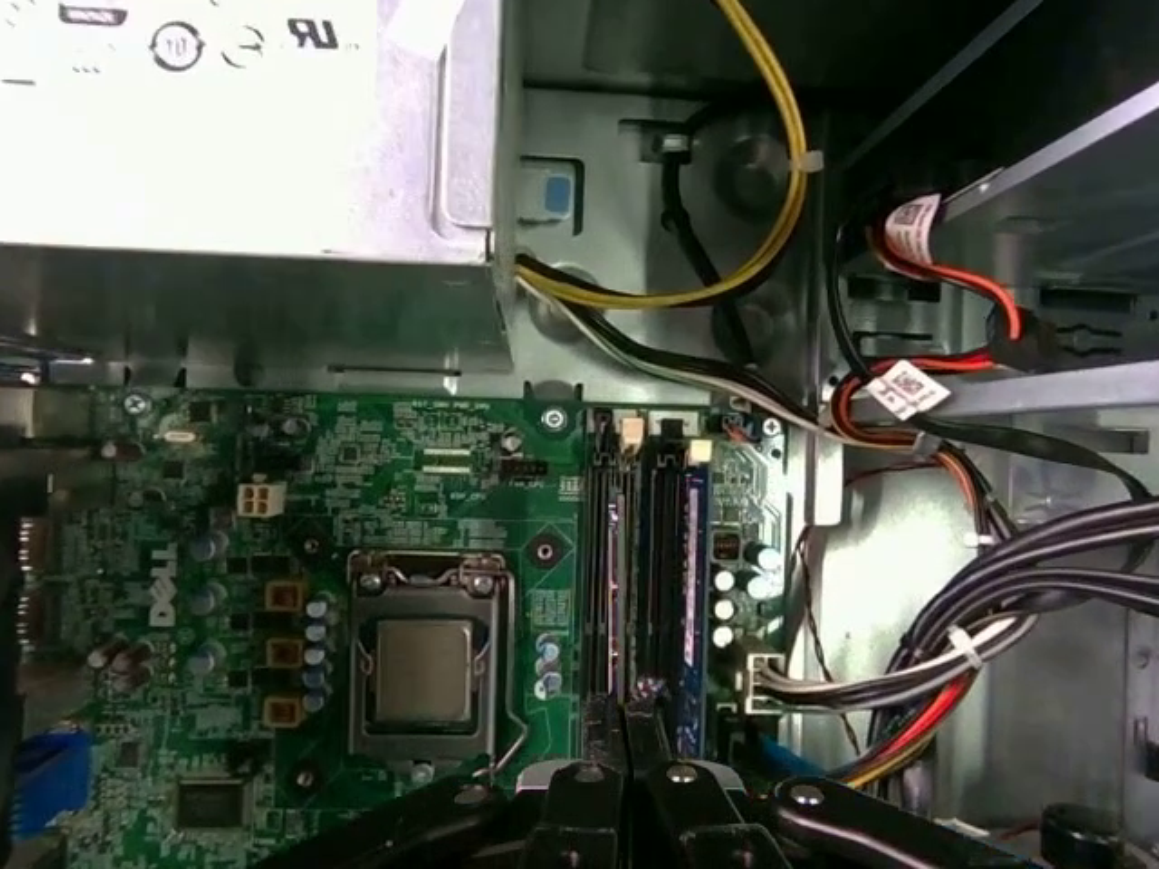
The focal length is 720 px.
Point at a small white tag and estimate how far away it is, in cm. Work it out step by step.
Position in the image: (908, 390)
Endpoints: (888, 373), (928, 409)
Size in the image = √((928 − 888)² + (409 − 373)²) = 54 px
Physical size ≈ 1.3 cm
Distance from the camera = focal length × physical size ÷ size in the image = 720 × 1.3 ÷ 54 = 17.3 cm
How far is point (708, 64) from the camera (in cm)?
22.7
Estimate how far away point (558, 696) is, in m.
0.236
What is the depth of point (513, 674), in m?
0.231
